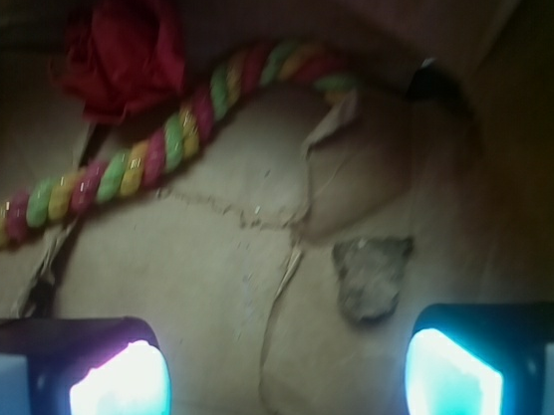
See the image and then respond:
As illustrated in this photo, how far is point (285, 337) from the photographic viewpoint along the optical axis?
14.9 cm

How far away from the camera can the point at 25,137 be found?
0.156m

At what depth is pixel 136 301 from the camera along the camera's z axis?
145mm

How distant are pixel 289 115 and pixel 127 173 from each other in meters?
0.083

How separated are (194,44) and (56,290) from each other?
0.134m

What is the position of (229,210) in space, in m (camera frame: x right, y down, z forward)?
(-0.023, 0.001, 0.161)

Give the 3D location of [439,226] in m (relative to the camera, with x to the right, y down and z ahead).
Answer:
(0.076, 0.009, 0.152)

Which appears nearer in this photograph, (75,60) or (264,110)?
(75,60)

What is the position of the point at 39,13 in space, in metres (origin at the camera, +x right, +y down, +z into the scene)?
(-0.120, -0.099, 0.155)

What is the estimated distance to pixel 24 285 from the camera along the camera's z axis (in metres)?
0.140

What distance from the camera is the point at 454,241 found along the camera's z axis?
0.148m

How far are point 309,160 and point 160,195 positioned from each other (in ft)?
0.241

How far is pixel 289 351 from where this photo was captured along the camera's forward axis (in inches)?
5.80

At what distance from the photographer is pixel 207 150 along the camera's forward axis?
0.166m

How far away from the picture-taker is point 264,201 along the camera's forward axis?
0.163 m

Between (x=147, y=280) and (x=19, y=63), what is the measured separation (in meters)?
0.137

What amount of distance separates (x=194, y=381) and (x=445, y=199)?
14.1 centimetres

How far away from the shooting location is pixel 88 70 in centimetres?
12.5

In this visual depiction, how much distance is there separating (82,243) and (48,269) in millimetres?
19
